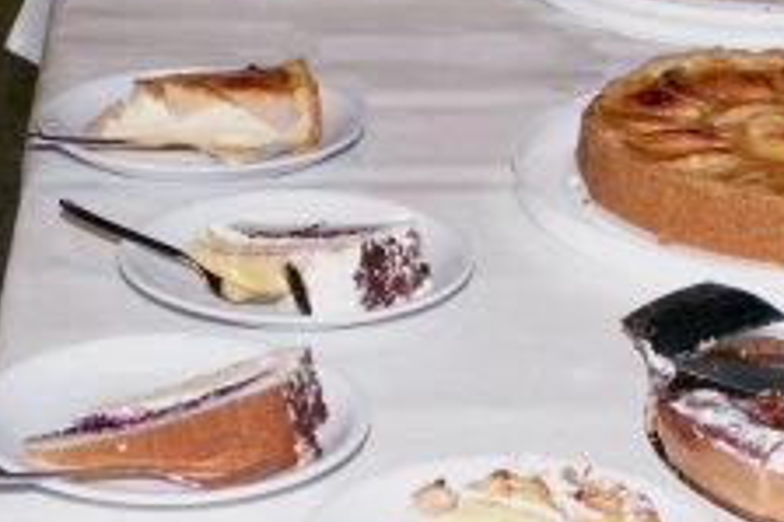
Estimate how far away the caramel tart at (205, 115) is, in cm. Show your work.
Endpoints: (87, 132), (323, 106)
Real size ~ 14.2 cm
Size in pixels = sqrt((323 - 87)**2 + (132 - 106)**2) = 237 px
Focal length ~ 3030 px
Distance from the camera = focal length * real size / size in pixels = 3030 * 14.2 / 237 = 181.5 cm
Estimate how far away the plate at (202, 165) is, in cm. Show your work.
Endpoints: (36, 124), (363, 124)
Real size ~ 19.6 cm
Size in pixels = 363 - 36 = 327 px
Distance from the camera = focal length * real size / size in pixels = 3030 * 19.6 / 327 = 181.6 cm
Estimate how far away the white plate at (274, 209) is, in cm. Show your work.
Endpoints: (116, 258), (474, 260)
Real size ~ 19.3 cm
Size in pixels = sqrt((474 - 116)**2 + (260 - 258)**2) = 358 px
Distance from the camera = focal length * real size / size in pixels = 3030 * 19.3 / 358 = 163.3 cm
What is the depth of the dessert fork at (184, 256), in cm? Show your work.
Endpoints: (62, 212), (304, 283)
Real size ~ 13.5 cm
Size in pixels = sqrt((304 - 62)**2 + (283 - 212)**2) = 252 px
Distance from the camera = focal length * real size / size in pixels = 3030 * 13.5 / 252 = 162.3 cm
